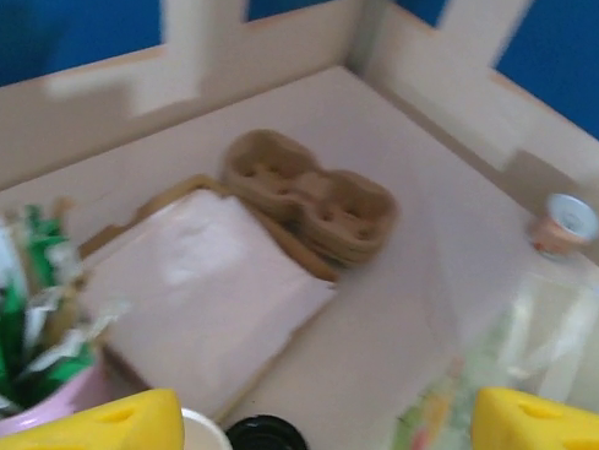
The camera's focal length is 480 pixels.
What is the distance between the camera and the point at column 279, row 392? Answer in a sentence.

The depth is 485 mm.

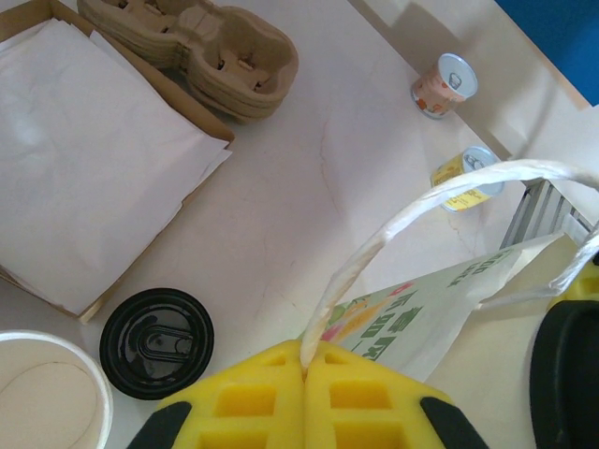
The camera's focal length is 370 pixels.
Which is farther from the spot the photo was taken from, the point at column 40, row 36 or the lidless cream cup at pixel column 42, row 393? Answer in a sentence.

The point at column 40, row 36 is further away.

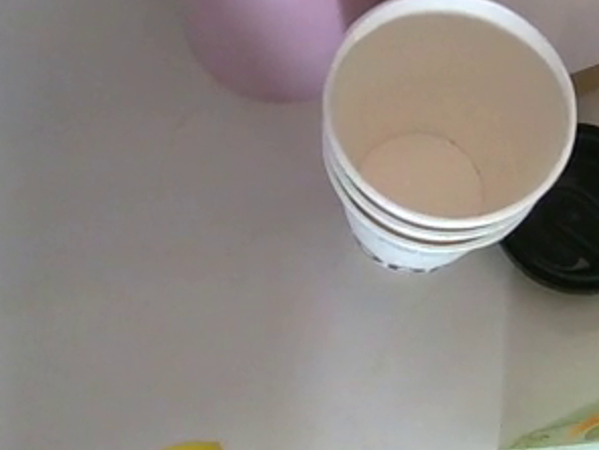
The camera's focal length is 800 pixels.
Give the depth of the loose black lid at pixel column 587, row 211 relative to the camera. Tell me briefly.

Somewhere near 394 mm.

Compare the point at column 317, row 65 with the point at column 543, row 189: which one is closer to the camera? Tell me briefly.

The point at column 543, row 189, I think.

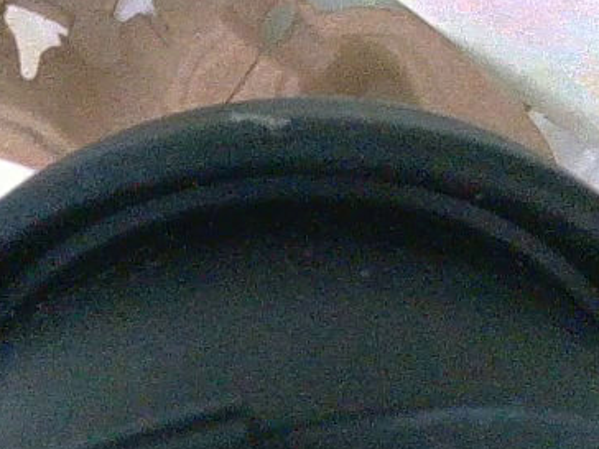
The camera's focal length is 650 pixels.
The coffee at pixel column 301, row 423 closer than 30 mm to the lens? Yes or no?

No

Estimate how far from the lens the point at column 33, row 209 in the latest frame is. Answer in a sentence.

The camera is 63 mm from the point at column 33, row 209 in the latest frame.

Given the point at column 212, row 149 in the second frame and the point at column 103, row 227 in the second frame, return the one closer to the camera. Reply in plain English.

The point at column 103, row 227 in the second frame, by the look of it.

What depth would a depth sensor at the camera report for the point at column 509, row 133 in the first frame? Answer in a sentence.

The camera is 765 mm from the point at column 509, row 133 in the first frame.

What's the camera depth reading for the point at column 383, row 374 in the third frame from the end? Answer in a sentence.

Its depth is about 73 mm.

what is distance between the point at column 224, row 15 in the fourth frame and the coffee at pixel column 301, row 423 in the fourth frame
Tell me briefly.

Somewhere around 212 mm.

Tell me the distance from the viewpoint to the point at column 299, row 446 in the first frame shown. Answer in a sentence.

It's roughly 430 mm from the lens.

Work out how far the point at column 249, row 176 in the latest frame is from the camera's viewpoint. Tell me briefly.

64 mm, roughly.

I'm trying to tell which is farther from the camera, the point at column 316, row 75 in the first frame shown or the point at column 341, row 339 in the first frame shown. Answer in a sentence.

I'd go with the point at column 316, row 75 in the first frame shown.

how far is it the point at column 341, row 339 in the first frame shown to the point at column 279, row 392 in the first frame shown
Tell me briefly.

93 mm

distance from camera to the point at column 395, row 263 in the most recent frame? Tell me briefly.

Approximately 61 mm.

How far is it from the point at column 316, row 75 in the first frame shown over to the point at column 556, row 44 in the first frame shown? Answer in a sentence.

They're about 382 mm apart.

